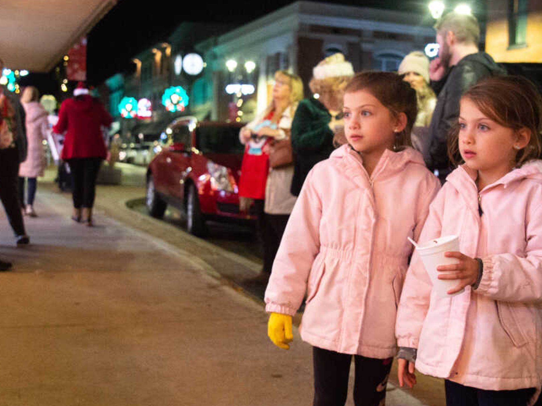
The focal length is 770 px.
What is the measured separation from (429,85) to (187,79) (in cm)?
5345

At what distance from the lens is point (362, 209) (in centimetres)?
261

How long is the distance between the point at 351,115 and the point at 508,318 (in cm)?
89

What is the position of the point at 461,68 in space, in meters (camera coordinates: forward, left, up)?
(3.85, -0.96, 0.67)

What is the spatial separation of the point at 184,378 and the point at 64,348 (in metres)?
0.92

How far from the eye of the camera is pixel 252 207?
8.88m

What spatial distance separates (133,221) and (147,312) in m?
5.81

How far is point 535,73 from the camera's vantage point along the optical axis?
6398 millimetres

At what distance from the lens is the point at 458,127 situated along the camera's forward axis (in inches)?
120

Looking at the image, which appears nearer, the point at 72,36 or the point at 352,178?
the point at 352,178

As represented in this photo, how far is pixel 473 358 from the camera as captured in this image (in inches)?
89.4

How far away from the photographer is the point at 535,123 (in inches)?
95.0

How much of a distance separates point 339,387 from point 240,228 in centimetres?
885

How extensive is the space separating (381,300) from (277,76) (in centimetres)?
403

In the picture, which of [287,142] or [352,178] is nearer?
[352,178]

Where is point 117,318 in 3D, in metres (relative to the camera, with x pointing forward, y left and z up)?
(5.36, 1.07, -0.81)

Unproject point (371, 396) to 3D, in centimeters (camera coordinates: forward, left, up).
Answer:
(264, -35, -67)

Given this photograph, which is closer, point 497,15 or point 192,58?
point 497,15

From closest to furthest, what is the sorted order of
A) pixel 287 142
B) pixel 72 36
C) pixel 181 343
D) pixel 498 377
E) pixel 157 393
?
pixel 498 377
pixel 157 393
pixel 181 343
pixel 287 142
pixel 72 36

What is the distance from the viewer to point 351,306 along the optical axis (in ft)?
8.37

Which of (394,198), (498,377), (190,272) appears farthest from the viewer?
(190,272)

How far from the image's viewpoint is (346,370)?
2.67 meters

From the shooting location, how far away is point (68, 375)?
4.13 m
